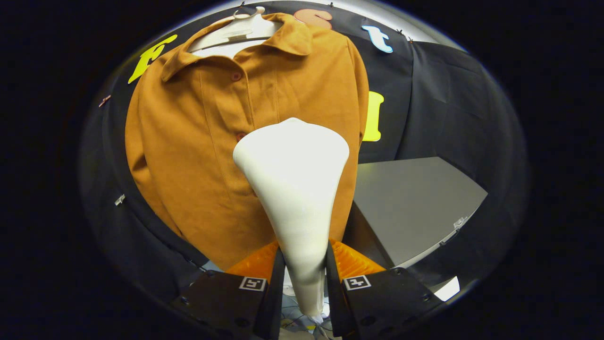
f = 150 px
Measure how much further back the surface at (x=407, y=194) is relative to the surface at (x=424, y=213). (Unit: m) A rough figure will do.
~0.06m

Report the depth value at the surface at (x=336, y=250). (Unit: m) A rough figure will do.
~0.11m

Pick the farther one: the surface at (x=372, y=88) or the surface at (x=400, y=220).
the surface at (x=372, y=88)

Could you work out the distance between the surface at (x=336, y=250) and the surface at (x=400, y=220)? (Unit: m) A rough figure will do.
~0.20m

